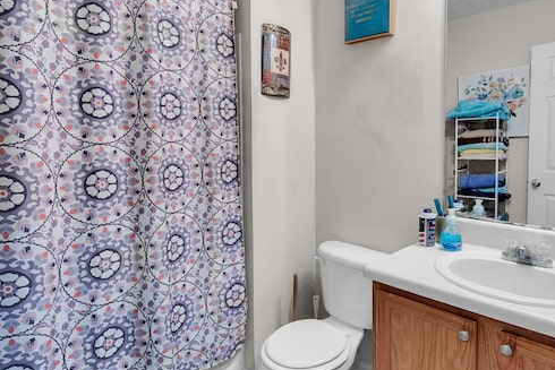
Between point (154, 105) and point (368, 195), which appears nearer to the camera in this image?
point (154, 105)

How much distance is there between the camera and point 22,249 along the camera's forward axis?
123 cm

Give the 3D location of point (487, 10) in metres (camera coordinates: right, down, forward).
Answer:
(0.88, -0.73, 1.35)

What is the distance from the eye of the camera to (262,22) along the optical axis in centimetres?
175

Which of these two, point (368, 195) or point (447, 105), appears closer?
point (447, 105)

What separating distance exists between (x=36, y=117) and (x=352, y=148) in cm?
138

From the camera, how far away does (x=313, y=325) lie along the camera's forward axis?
5.63 feet

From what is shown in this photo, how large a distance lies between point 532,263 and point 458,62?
2.83 ft

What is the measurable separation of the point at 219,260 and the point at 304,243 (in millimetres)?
558

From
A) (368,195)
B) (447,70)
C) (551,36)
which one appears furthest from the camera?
(368,195)

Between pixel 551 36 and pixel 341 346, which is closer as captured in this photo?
pixel 551 36

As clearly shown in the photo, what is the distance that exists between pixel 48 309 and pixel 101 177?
48cm

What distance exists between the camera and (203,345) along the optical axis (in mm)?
1734

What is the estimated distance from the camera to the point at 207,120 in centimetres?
167

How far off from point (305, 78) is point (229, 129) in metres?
0.57

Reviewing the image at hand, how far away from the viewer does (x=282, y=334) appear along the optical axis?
1.64 m

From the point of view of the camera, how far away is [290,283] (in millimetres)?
2038

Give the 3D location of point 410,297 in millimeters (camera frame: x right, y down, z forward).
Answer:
(452, 377, 1162)

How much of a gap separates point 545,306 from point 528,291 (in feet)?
1.11

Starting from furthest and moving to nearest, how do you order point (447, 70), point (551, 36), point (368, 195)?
1. point (368, 195)
2. point (447, 70)
3. point (551, 36)

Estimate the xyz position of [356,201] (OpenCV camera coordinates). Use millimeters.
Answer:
(436, 90, 1884)

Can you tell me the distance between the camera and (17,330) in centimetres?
125

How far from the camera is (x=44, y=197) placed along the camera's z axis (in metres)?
1.27
